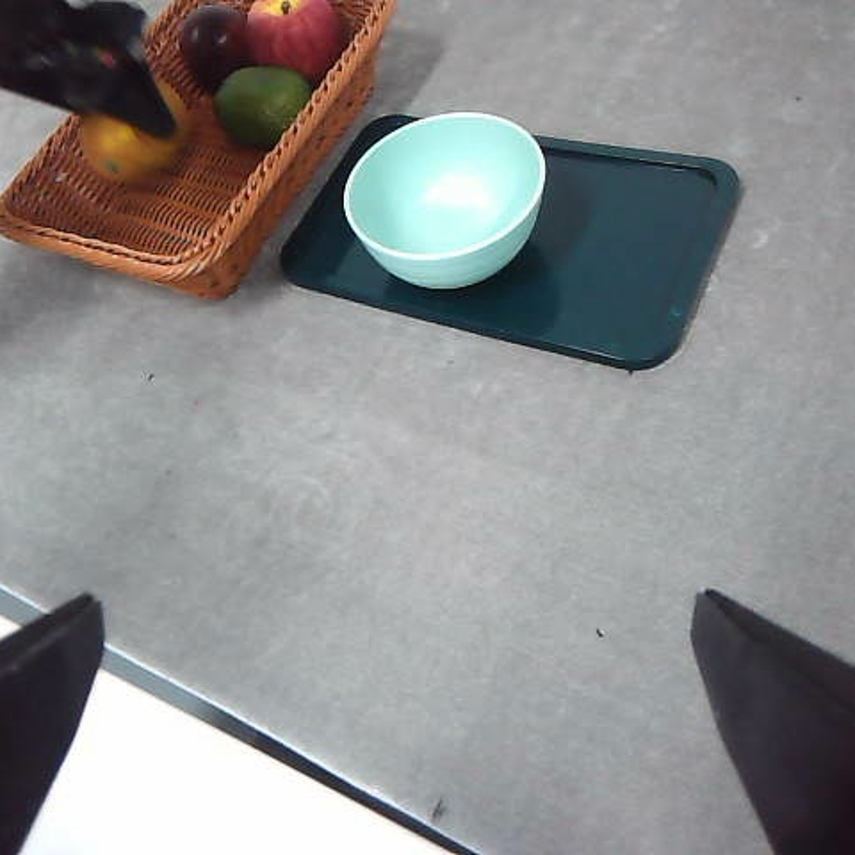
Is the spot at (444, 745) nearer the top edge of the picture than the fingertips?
No.
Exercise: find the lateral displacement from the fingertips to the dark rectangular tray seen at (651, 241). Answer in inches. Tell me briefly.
Something like 6.1 inches to the right.
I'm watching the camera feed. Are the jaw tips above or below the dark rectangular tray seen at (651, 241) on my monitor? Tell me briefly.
In the image, the jaw tips are below the dark rectangular tray seen at (651, 241).
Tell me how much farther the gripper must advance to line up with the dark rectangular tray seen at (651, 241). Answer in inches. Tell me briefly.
Still 15.4 inches.
